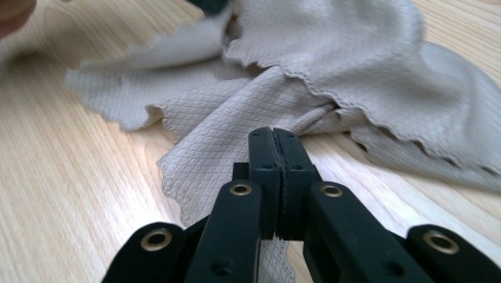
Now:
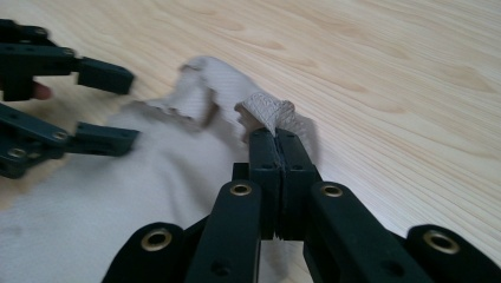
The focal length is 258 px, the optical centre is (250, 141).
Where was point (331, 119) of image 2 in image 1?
[458, 36]
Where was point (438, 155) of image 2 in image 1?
out of view
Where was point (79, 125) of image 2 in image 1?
moved
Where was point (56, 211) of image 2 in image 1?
[120, 105]
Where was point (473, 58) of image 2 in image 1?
out of view
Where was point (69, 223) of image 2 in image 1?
[134, 118]
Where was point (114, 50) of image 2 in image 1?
out of view
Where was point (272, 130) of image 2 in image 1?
moved
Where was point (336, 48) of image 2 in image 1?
out of view
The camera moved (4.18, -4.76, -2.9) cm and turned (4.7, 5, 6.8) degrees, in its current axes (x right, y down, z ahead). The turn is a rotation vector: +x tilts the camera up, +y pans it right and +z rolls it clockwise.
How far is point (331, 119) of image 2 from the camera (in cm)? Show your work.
In image 1: (458, 36)
Lens distortion: small
With the camera's turn undone = (458, 36) rotated by (-4.7, -5, -6.8) degrees = (406, 45)
Shift in x = 406 - 331 = 75 px
Pixels from centre = 406 - 250 = 156 px
Depth = (focal length * move right - pixels from centre * move ahead) / shift = (258 * 4.18 - 156 * (-2.9)) / 75 = (1078.44 - (-452.4)) / 75 = 1530.84 / 75 = 20.4 cm
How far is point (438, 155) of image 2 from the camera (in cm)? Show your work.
In image 1: out of view, so can't triangulate
Depth ≈ 18.0 cm
